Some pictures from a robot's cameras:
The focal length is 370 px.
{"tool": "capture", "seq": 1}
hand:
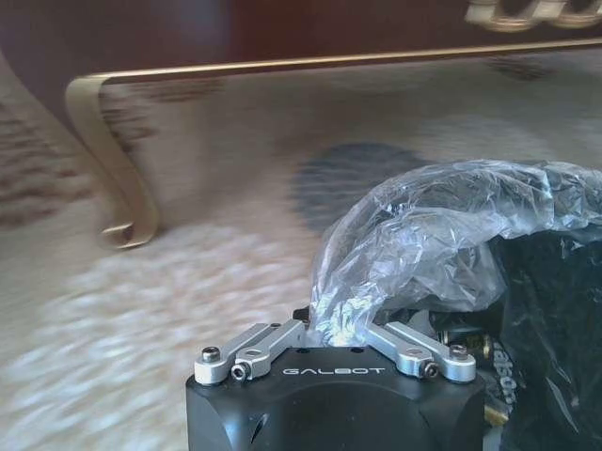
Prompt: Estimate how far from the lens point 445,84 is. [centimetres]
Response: Close to 116.2 cm.

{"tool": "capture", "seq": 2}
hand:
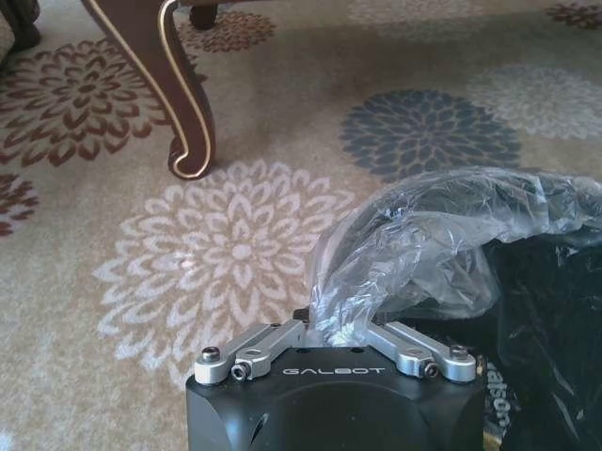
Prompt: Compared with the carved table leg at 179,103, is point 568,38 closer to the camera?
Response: no

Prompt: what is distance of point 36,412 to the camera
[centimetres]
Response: The camera is 45.3 cm from point 36,412.

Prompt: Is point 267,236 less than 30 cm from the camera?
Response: no

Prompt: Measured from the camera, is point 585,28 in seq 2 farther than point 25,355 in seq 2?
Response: yes

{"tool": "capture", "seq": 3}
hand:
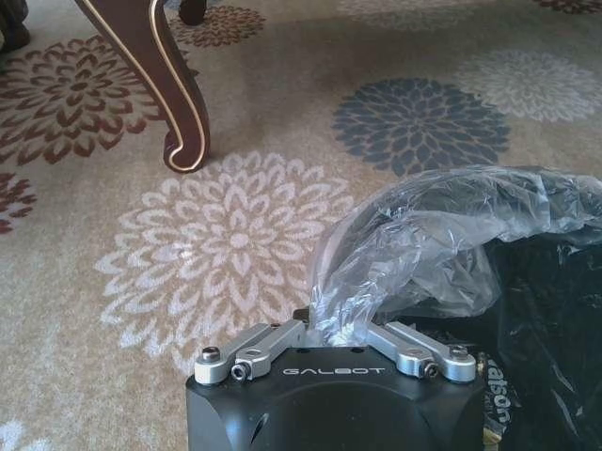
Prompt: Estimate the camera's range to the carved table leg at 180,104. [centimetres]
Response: 62.2 cm from the camera.

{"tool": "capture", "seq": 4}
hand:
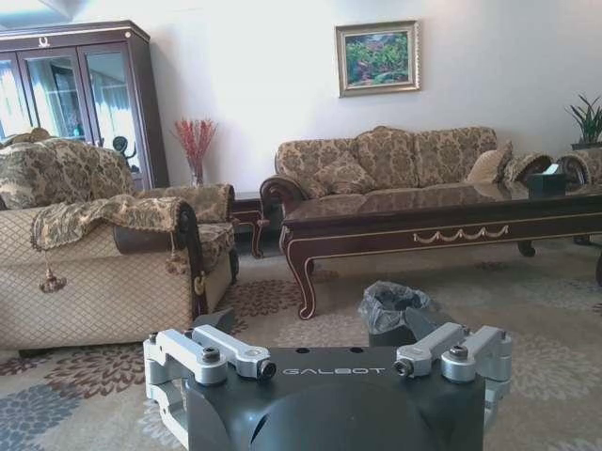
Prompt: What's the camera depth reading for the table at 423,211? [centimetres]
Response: Roughly 172.9 cm.

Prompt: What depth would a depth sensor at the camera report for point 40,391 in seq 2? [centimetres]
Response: Estimated at 46.9 cm.

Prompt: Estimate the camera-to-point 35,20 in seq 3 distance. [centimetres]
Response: I'd estimate 119.1 cm.

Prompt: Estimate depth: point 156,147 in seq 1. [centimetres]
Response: Somewhere near 88.5 cm.

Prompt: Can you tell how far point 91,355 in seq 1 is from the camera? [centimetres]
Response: About 53.2 cm.

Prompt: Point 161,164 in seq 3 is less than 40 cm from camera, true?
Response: no

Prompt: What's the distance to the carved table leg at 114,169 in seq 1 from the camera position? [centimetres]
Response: Roughly 55.2 cm.

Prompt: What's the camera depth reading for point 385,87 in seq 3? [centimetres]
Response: About 90.6 cm from the camera.

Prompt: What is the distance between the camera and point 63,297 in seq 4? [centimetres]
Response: Approximately 158.5 cm.

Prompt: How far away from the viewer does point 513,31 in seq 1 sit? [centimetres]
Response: Depth: 53.5 cm.

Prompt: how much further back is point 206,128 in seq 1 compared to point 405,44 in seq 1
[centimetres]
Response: Around 43.3 cm, I think.

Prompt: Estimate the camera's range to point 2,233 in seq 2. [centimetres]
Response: Point 2,233 in seq 2 sits about 63.6 cm away.

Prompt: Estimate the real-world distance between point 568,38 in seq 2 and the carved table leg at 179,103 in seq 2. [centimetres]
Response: ~116.1 cm

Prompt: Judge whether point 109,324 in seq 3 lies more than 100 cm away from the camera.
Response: no

